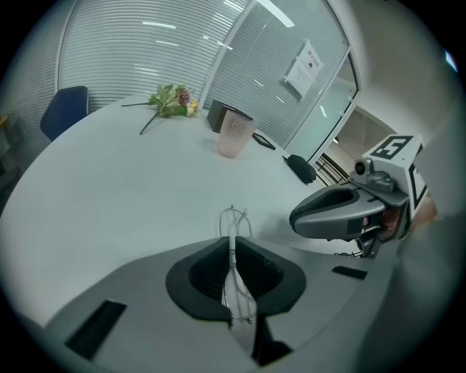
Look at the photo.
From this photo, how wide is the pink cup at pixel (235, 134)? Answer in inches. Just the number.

2.6

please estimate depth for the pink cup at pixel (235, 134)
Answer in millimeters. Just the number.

220

